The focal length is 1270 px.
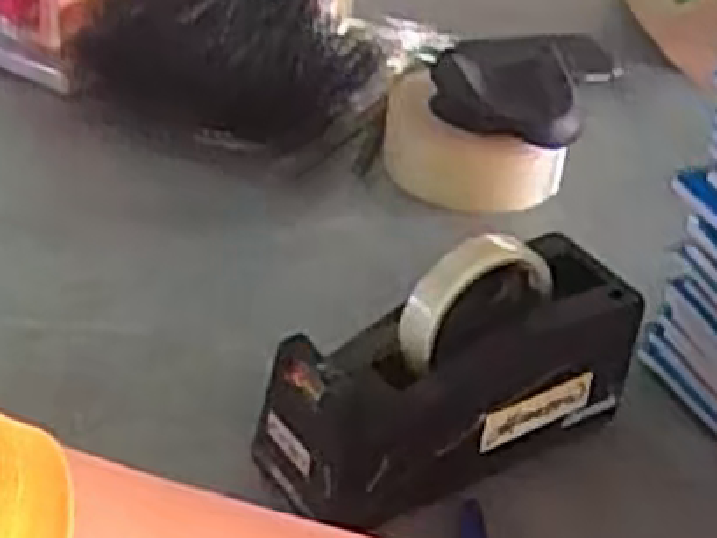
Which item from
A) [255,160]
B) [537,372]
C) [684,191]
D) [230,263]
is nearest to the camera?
[537,372]

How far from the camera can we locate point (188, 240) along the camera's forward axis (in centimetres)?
91.2

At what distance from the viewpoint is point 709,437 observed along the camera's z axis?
75.5 centimetres

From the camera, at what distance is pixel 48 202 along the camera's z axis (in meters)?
0.96

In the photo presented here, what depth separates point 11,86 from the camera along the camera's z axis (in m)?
1.10

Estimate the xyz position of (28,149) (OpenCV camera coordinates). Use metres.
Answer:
(-0.264, -0.095, 1.018)

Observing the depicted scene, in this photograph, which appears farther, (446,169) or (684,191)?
(446,169)

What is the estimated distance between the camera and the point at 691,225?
0.76 metres

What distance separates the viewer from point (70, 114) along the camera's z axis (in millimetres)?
1063

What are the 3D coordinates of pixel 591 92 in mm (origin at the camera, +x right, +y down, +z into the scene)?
(212, -161, 1152)

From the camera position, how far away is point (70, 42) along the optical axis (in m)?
1.08

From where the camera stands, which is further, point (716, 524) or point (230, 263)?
point (230, 263)

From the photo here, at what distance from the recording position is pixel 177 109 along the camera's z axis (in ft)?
3.35

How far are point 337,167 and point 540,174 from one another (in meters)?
0.17

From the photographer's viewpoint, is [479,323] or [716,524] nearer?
[479,323]

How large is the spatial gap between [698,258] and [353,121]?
0.39 meters

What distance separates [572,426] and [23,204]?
1.529ft

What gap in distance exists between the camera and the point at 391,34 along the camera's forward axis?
122.8 centimetres

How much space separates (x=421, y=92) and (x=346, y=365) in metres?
0.39

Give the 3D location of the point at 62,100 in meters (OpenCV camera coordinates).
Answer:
(-0.249, -0.142, 1.070)

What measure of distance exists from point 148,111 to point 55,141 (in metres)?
0.08

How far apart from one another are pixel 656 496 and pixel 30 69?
65.3cm

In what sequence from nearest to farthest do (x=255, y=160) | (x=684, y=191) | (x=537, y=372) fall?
(x=537, y=372), (x=684, y=191), (x=255, y=160)
